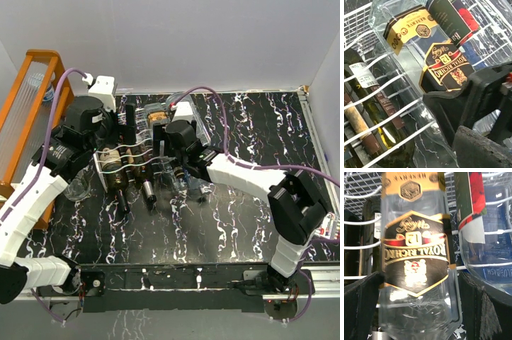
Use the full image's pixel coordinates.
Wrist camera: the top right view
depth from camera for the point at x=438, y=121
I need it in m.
0.297 m
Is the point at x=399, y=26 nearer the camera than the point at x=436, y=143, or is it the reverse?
the point at x=399, y=26
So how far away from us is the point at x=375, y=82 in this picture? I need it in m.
0.395 m
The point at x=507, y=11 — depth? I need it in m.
0.359 m
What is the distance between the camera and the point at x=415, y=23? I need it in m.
0.330 m
